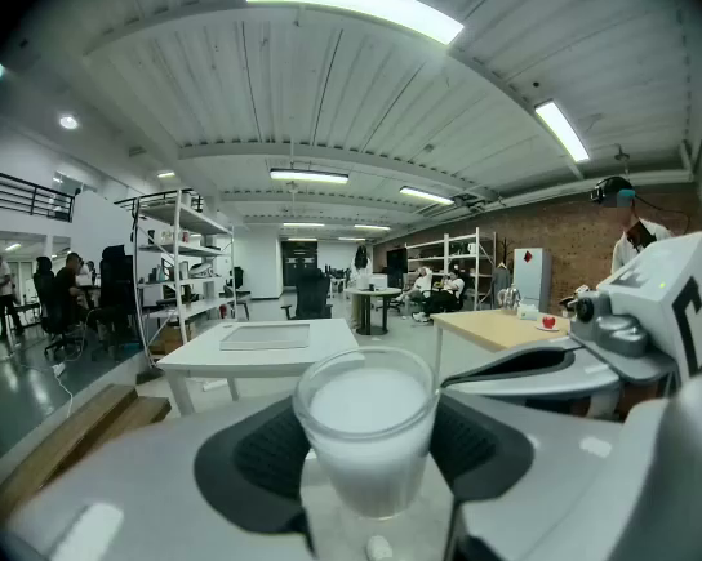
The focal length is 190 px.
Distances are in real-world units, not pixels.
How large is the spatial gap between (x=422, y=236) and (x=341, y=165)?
3.655 metres

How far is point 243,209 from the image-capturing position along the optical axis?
193.84 inches

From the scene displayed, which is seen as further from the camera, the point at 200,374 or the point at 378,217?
the point at 378,217

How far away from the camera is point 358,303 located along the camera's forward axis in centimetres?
339.3

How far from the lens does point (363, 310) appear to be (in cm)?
327.7

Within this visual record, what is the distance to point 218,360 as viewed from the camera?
581 millimetres

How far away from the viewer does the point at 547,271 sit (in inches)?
88.59

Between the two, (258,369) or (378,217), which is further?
(378,217)

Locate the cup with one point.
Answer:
(365, 435)

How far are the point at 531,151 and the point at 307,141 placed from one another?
3028mm

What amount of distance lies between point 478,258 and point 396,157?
2.344 meters

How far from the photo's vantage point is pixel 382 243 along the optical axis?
594.9cm

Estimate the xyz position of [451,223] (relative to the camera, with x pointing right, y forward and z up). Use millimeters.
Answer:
(2565, 4608, 1526)

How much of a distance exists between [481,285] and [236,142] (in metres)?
5.017

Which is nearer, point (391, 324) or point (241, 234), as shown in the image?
point (391, 324)

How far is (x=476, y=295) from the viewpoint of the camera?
3306 millimetres

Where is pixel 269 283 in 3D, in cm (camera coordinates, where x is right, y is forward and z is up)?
(-264.4, 611.9, -6.0)

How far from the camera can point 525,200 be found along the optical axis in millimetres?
2577

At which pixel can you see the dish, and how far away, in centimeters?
(266, 337), 76.7 centimeters
